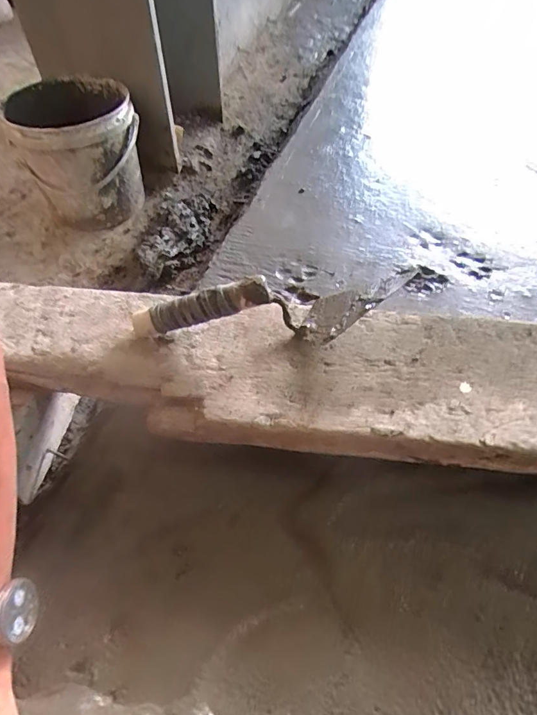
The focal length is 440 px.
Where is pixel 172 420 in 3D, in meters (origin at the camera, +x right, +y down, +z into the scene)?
(-0.092, 0.061, 0.421)

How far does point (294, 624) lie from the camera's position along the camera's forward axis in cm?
36.4

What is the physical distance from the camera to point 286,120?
1.141m

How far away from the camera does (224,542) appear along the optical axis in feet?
1.327

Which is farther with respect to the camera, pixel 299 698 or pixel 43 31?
pixel 43 31

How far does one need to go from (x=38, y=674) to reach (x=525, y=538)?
16.88 inches

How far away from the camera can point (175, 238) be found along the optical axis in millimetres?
759

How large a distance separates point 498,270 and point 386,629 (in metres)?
0.518

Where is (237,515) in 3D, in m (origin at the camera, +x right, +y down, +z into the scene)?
(-0.030, 0.151, 0.417)

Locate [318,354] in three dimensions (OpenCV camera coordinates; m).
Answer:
(0.051, -0.003, 0.442)

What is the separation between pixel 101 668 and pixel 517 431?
398 mm

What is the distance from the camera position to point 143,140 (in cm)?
89.6

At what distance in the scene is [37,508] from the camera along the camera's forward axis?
472mm

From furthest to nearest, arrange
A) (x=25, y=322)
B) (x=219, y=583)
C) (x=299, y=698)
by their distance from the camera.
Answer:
(x=25, y=322)
(x=219, y=583)
(x=299, y=698)

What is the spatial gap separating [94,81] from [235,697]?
0.975 m

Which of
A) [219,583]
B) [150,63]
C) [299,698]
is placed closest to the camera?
[299,698]

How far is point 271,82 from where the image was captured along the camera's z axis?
136.7 centimetres

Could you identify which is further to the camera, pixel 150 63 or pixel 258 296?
pixel 150 63

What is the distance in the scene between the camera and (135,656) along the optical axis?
352 mm

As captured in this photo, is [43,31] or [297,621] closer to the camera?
[297,621]

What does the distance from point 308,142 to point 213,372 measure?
697 mm

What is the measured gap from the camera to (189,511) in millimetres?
421

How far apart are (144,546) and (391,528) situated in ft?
0.760
